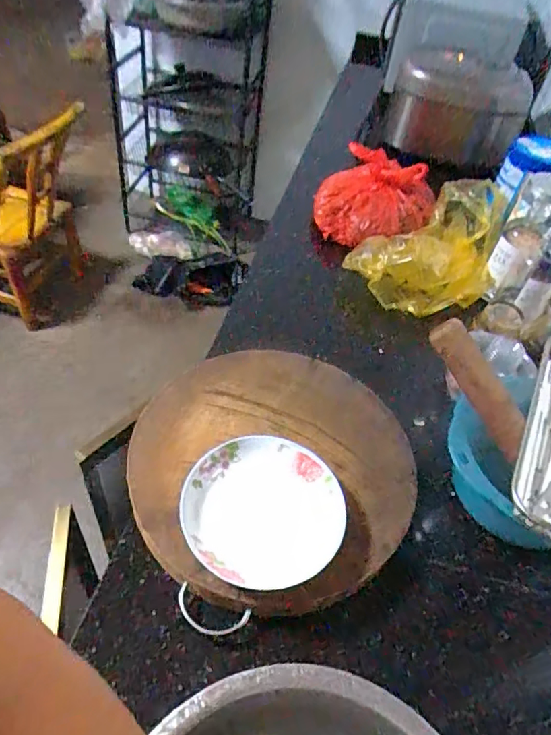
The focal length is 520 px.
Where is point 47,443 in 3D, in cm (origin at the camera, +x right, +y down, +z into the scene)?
(-76.5, 25.4, 175.2)

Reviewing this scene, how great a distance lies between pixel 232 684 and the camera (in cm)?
44.6

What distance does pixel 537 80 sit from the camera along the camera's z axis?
136.0 cm

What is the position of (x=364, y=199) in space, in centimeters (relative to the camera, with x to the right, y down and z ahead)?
(17.2, -32.7, 101.5)

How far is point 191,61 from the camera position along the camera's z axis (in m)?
1.694

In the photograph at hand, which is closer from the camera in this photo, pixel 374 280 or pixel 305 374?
pixel 305 374

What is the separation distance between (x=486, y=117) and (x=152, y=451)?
1107 millimetres

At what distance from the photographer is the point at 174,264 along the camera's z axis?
2043 mm

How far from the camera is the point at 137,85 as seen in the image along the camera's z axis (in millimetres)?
1857

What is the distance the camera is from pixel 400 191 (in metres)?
1.047

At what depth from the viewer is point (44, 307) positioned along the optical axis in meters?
1.909

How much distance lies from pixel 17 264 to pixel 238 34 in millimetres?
1080

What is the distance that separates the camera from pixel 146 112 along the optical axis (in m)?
1.946

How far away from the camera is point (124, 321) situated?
191.0 cm

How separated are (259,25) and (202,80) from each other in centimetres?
25.8

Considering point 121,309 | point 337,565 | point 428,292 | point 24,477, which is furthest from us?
point 121,309

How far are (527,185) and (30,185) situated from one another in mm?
1371

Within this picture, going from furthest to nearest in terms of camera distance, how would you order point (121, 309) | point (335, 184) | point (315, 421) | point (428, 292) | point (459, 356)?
1. point (121, 309)
2. point (335, 184)
3. point (428, 292)
4. point (315, 421)
5. point (459, 356)

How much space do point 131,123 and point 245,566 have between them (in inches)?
74.13

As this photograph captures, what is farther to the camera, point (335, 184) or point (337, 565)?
point (335, 184)

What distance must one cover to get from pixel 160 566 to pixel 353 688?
0.780 ft

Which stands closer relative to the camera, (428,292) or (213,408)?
(213,408)

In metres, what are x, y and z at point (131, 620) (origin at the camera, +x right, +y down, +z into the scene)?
(-0.154, 0.269, 0.558)
